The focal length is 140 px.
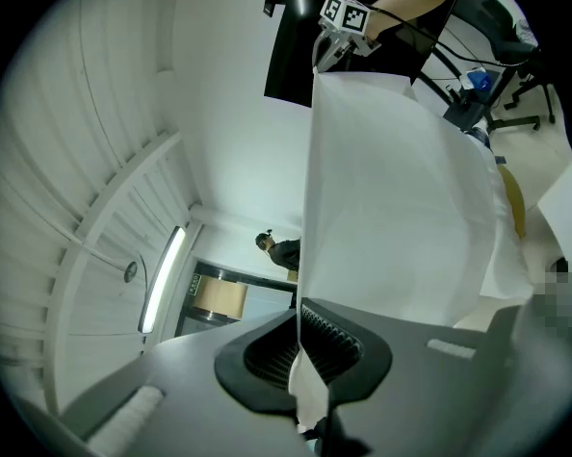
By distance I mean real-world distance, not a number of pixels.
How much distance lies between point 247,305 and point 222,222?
1.475 meters

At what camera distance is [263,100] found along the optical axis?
95.9cm

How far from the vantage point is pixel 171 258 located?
135.8 centimetres

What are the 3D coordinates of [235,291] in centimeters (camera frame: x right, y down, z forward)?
(-90.1, 109.9, 239.9)

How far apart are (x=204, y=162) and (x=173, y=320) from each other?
7.857 ft

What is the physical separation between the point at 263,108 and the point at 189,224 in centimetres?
221.5

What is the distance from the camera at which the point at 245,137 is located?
1266mm

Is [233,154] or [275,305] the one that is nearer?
[233,154]

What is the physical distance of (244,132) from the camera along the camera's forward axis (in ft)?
4.020

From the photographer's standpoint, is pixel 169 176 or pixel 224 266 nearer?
pixel 169 176

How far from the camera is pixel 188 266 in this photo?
2.129m

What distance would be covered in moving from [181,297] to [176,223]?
3.935 feet

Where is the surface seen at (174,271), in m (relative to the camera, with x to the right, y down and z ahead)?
(-1.730, 0.663, 1.931)

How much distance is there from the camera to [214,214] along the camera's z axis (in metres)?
2.361

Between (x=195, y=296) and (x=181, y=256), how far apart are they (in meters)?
0.740

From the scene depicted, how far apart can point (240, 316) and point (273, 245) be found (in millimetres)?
1487

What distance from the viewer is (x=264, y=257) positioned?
2.472m

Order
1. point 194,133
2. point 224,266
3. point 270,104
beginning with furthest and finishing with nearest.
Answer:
point 224,266, point 194,133, point 270,104

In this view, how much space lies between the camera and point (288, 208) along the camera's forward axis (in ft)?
6.792

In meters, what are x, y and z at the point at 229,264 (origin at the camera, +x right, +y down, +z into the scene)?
(-0.933, 0.585, 2.303)

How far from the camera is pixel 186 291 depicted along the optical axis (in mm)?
2120

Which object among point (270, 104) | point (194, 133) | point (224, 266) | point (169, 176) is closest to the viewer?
point (270, 104)

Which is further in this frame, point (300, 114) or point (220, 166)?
point (220, 166)
